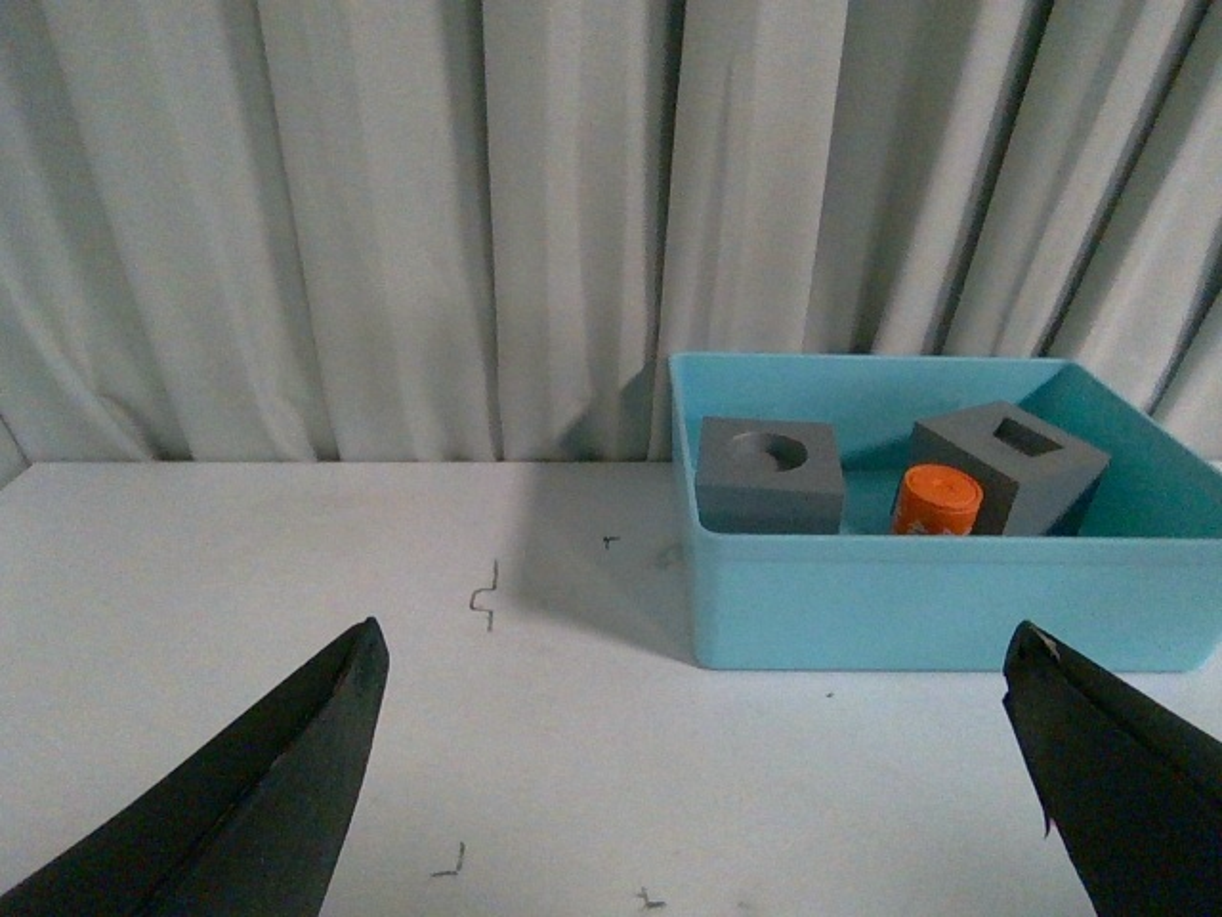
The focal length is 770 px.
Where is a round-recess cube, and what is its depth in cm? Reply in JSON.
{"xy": [768, 480], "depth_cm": 44.8}
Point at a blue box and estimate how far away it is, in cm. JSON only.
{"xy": [917, 602], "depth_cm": 40.6}
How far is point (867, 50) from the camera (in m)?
0.474
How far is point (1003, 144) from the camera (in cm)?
51.0
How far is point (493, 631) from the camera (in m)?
0.469
